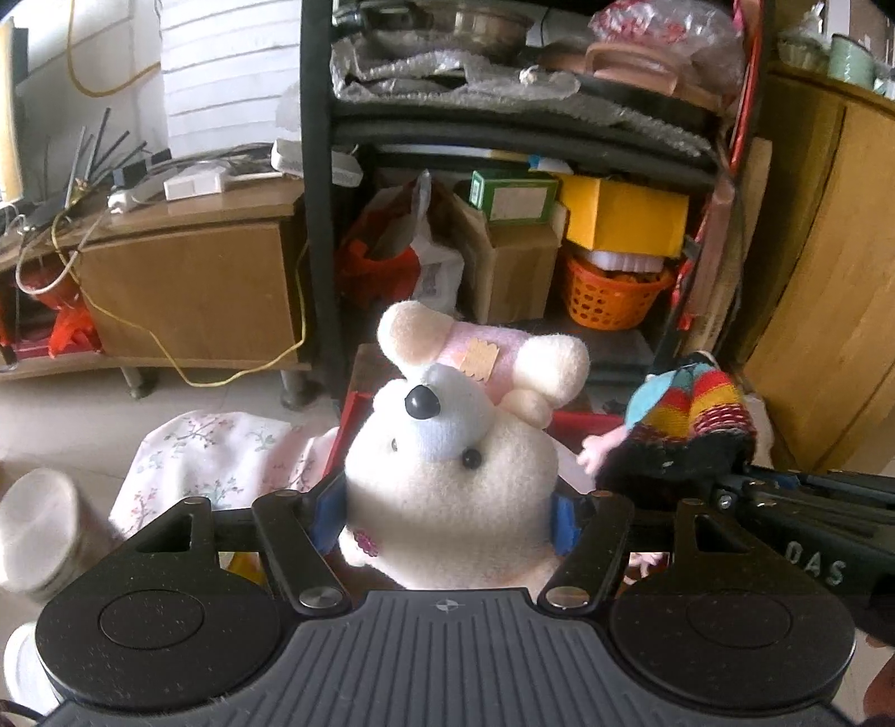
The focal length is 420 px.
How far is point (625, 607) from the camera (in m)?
0.056
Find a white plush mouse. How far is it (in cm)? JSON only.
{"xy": [452, 480], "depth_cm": 10.9}
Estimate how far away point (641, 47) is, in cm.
32.4
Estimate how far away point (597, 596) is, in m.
0.060
